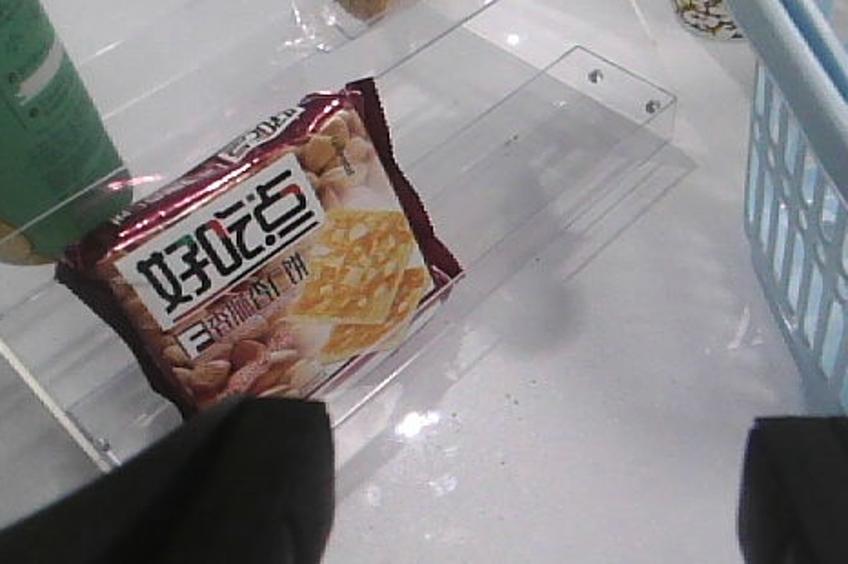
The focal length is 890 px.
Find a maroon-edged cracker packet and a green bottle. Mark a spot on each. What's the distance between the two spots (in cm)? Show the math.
Maroon-edged cracker packet: at (286, 261), depth ≈ 37.5 cm
Green bottle: at (44, 170), depth ≈ 33.2 cm
Difference across the image ≈ 8.3 cm
Depth difference = 37.5 - 33.2 = 4.3 cm
Total distance = sqrt(difference across the image^2 + depth difference^2) = sqrt(8.3^2 + 4.3^2) = 9.3 cm
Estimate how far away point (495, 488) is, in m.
0.400
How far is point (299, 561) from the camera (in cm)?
9.9
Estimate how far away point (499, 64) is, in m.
0.594
